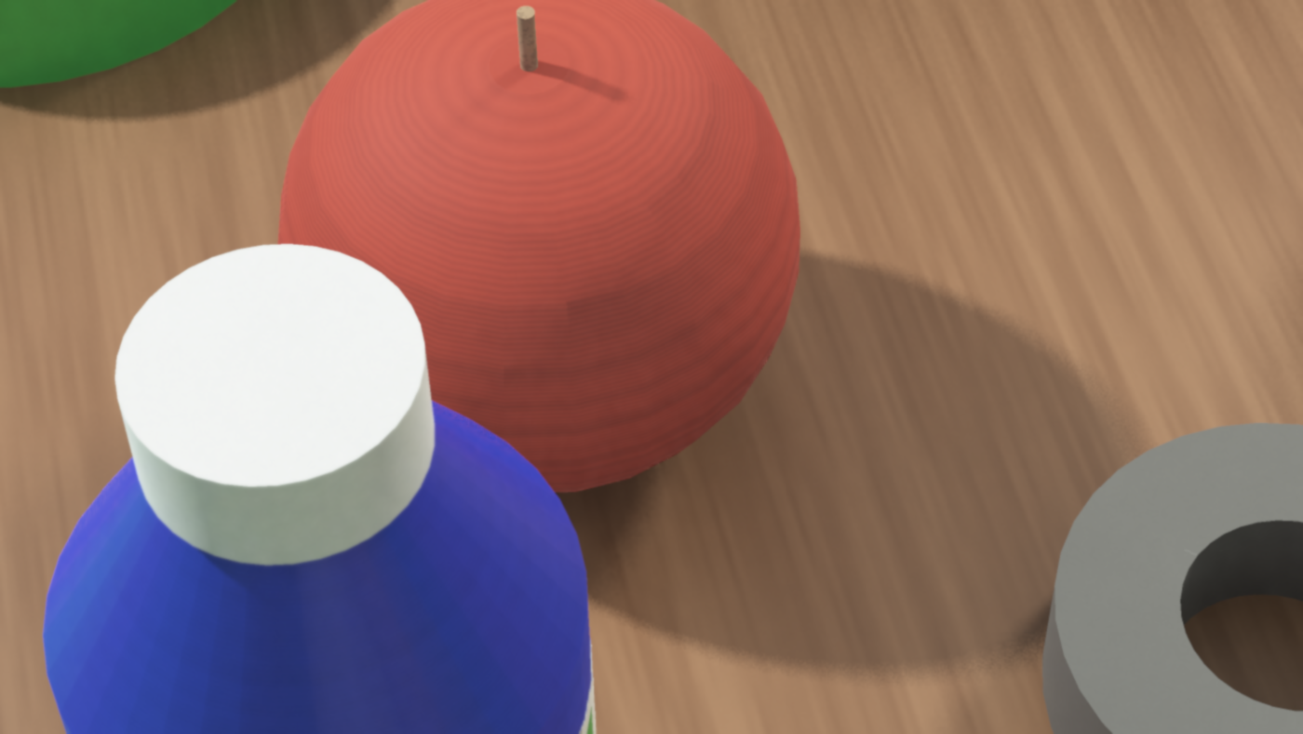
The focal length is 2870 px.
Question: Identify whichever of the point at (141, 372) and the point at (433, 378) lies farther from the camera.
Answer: the point at (433, 378)

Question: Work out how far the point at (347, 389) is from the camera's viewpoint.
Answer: 276 mm

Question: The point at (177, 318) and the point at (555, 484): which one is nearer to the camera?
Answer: the point at (177, 318)

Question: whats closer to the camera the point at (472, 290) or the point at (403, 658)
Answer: the point at (403, 658)

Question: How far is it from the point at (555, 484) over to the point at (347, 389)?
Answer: 139 mm

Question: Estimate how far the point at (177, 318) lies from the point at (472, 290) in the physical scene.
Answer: 109 mm

